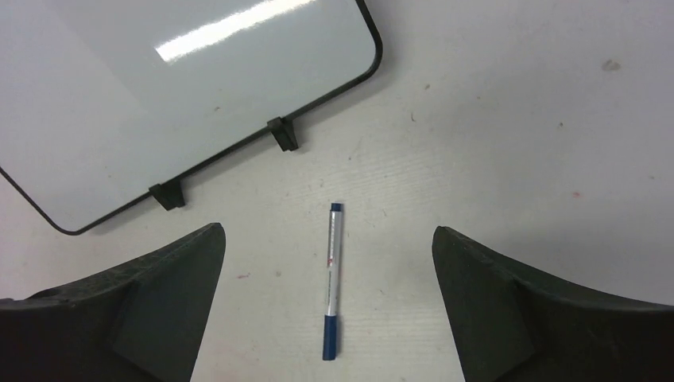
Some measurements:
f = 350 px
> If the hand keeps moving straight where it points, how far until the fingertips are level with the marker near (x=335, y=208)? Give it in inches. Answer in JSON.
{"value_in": 4.2}
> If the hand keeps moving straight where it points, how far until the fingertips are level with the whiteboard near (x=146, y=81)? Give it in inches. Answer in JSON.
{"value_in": 7.5}
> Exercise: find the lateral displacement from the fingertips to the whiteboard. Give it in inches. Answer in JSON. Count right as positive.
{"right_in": -6.5}
